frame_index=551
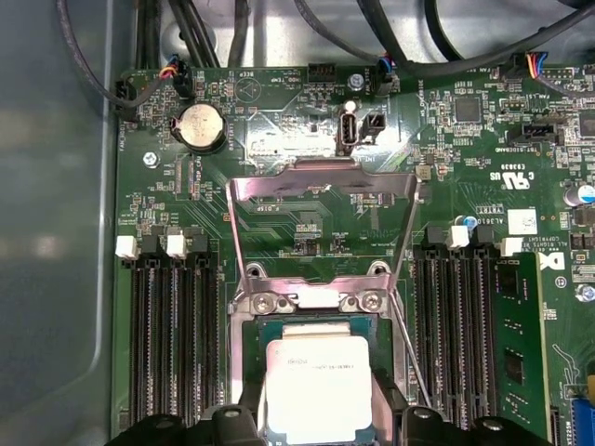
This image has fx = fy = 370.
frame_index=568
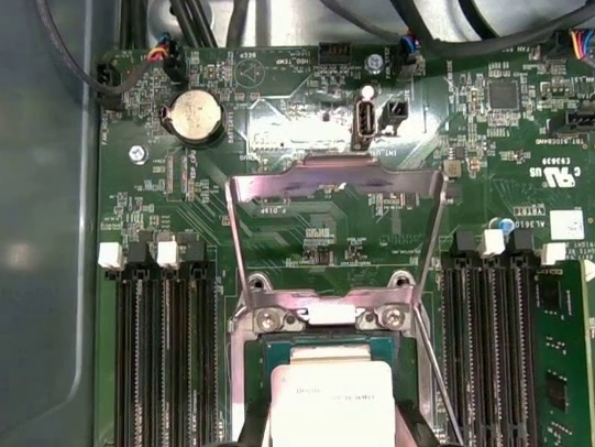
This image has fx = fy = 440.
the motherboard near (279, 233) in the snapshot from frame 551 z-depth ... 16.5 centimetres
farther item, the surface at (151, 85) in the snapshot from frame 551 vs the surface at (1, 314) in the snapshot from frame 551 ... The surface at (151, 85) in the snapshot from frame 551
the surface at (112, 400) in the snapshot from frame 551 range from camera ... 15.7 centimetres
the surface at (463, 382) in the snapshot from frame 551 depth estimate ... 15.7 centimetres
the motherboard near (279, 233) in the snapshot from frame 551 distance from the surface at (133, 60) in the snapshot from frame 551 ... 11.7 centimetres
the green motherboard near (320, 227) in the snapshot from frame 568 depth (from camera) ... 17.0 centimetres
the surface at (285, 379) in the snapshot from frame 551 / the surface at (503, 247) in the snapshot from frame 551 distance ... 10.2 centimetres
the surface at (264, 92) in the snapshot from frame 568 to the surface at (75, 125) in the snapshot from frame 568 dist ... 7.2 centimetres
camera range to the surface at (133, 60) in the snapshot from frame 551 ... 18.5 centimetres
